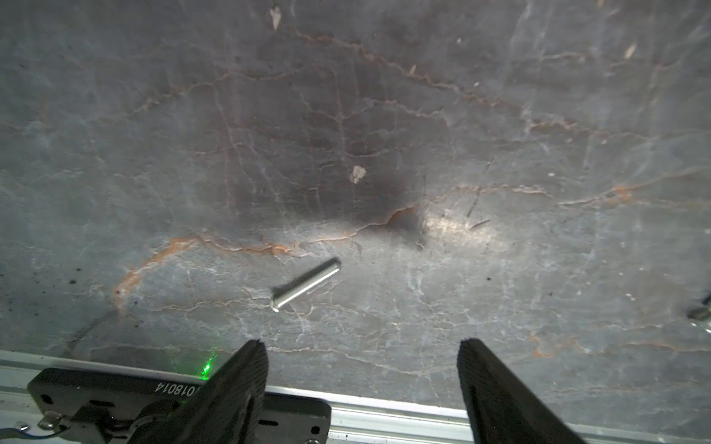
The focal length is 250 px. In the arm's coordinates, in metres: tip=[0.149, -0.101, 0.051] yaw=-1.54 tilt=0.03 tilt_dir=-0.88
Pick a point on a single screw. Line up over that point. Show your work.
Single screw: pixel (306, 285)
Spot straight below the gripper: (356, 283)
Error right in the picture ~ -0.027 m
Error up in the picture ~ 0.001 m
Picture right, in the arm's axes = (cos(yaw), sin(yaw)) = (cos(-1.54), sin(-1.54)) = (0.031, -1.000)
Picture up, in the arm's axes = (-sin(yaw), cos(yaw)) = (1.000, 0.031)
Move = error right * picture right + error up * picture up = -0.027 * (0.031, -1.000) + 0.001 * (1.000, 0.031) = (0.000, 0.027) m
Goal = tip + move = (0.149, -0.101) + (0.000, 0.027) = (0.149, -0.074) m
Length of the move = sqrt(0.000**2 + 0.027**2) = 0.027 m
Lined up before moving (within 0.02 m)? 0.027 >= 0.02, so no
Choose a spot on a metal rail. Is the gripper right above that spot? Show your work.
Metal rail: pixel (384, 415)
Spot straight below the gripper: (356, 283)
Error right in the picture ~ 0.019 m
Error up in the picture ~ -0.118 m
Picture right, in the arm's axes = (cos(yaw), sin(yaw)) = (cos(-1.54), sin(-1.54)) = (0.031, -1.000)
Picture up, in the arm's axes = (-sin(yaw), cos(yaw)) = (1.000, 0.031)
Move = error right * picture right + error up * picture up = 0.019 * (0.031, -1.000) + (-0.118) * (1.000, 0.031) = (-0.117, -0.023) m
Goal = tip + move = (0.149, -0.101) + (-0.117, -0.023) = (0.032, -0.124) m
Length of the move = sqrt((-0.117)**2 + (-0.023)**2) = 0.119 m
Lined up (within 0.02 m)? 0.119 >= 0.02, so no
